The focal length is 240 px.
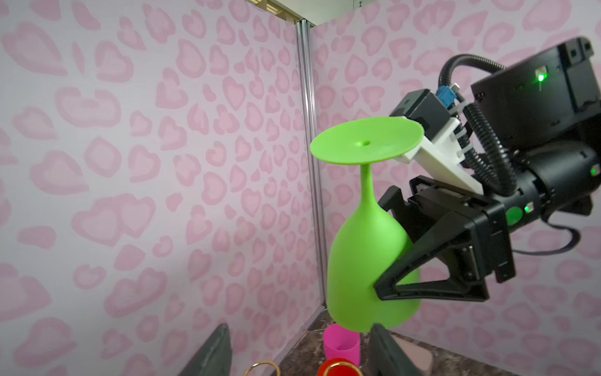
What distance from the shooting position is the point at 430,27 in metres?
0.65

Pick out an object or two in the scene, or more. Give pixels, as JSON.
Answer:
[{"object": "inverted green wine glass", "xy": [361, 260]}]

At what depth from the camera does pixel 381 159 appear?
13.9 centimetres

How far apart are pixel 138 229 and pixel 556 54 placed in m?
0.57

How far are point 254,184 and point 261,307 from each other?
0.33m

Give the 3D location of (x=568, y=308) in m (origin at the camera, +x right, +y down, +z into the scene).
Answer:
(0.654, 0.276, 0.585)

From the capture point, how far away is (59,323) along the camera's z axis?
1.127 feet

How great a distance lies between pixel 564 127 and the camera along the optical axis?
0.20 m

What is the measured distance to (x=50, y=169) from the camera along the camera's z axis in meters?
0.35

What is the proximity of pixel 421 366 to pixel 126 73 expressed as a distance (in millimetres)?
893

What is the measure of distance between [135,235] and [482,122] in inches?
20.32

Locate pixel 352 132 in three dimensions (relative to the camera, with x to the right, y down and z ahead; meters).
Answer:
(0.038, -0.038, 0.179)

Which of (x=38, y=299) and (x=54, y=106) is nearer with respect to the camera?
(x=38, y=299)

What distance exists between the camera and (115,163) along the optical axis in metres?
0.41

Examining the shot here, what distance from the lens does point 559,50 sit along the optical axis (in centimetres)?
19.3

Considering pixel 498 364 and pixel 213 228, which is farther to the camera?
pixel 498 364

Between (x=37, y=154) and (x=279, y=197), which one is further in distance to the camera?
(x=279, y=197)

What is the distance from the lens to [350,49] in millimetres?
764
